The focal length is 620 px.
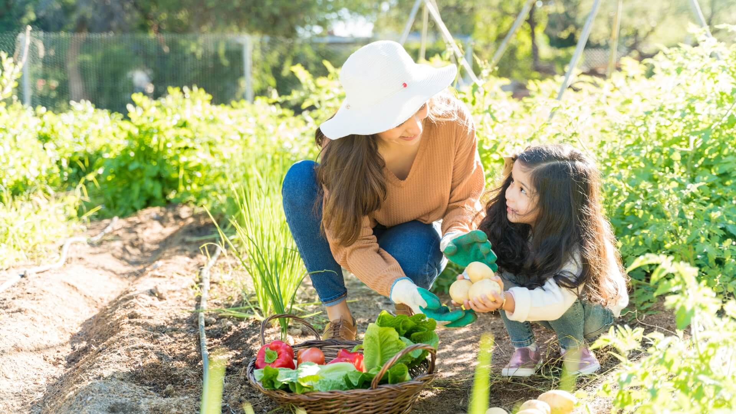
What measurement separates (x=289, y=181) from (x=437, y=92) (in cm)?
65

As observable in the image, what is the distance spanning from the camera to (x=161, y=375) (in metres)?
2.06

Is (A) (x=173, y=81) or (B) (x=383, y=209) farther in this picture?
(A) (x=173, y=81)

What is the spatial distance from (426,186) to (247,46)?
8244mm

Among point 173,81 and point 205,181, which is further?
point 173,81

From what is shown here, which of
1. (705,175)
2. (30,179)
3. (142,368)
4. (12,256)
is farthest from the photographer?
(30,179)

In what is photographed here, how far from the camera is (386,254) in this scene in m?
2.08

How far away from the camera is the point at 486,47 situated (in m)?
16.7

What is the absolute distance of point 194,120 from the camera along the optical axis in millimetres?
4527

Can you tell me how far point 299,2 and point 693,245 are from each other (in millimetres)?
11522

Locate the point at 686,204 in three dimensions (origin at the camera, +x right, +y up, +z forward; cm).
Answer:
(125, 1, 243)

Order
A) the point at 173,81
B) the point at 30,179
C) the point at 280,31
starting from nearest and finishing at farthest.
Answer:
the point at 30,179 → the point at 173,81 → the point at 280,31

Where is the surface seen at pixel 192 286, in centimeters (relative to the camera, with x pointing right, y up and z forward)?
(-82, -37, 290)

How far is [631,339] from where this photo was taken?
132cm

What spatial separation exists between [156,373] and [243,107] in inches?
142

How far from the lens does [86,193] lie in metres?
4.44

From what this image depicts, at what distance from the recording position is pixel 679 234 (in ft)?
7.74

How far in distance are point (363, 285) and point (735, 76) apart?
191 centimetres

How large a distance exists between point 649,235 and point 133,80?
10.1 m

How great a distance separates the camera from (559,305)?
5.90ft

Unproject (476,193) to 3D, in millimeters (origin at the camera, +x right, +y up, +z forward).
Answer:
(395, 50, 2258)

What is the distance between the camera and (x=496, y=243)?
2084mm

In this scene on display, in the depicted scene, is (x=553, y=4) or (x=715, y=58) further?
(x=553, y=4)
